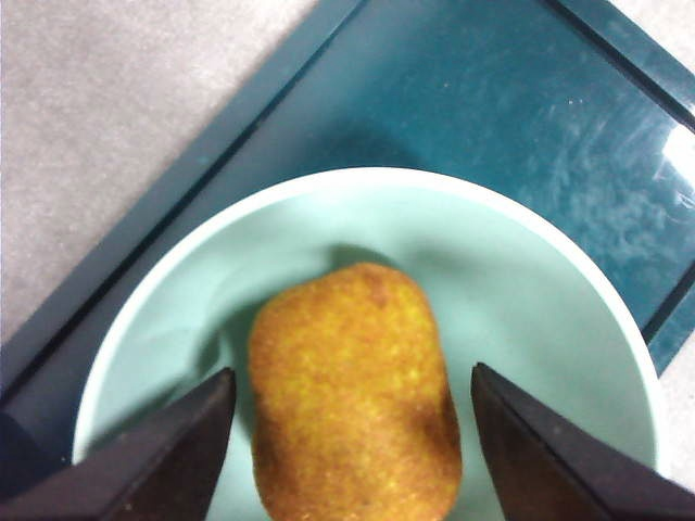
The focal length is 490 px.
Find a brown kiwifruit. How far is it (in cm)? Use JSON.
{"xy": [353, 392], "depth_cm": 10.7}
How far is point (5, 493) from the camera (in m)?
0.14
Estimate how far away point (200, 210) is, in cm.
15.9
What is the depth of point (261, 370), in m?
0.11
